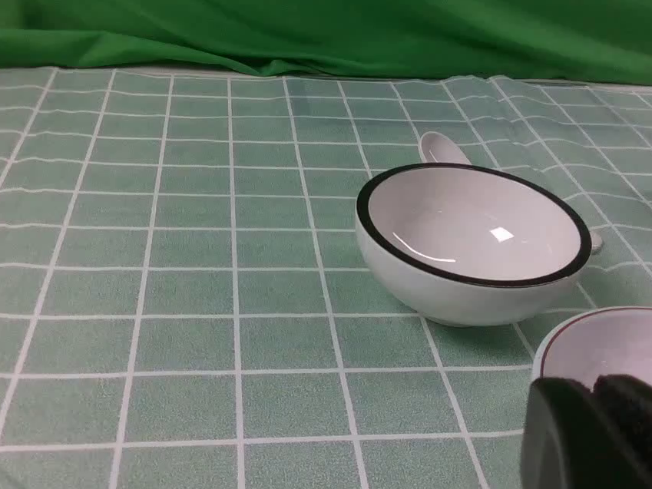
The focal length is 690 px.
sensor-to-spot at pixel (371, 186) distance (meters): 0.358
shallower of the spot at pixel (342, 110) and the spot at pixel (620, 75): spot at pixel (342, 110)
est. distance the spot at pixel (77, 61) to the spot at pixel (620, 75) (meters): 0.489
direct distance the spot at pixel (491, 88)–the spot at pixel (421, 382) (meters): 0.375
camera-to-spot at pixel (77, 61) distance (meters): 0.574
